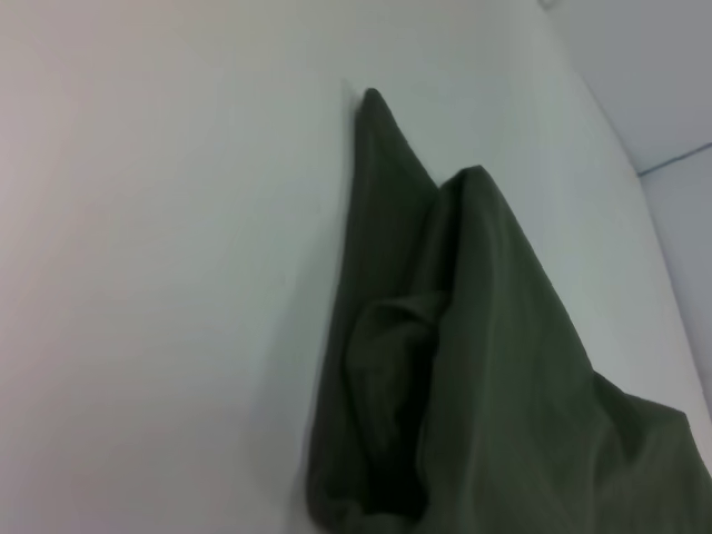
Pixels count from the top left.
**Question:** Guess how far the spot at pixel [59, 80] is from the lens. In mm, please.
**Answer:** 178 millimeters

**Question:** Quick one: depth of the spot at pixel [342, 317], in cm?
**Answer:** 24.2 centimeters

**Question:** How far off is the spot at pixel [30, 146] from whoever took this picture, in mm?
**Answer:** 163 millimeters

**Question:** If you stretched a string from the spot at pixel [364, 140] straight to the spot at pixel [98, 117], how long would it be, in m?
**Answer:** 0.148 meters

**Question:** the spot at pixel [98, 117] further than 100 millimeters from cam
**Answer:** Yes

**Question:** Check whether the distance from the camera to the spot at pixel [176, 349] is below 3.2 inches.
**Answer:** No

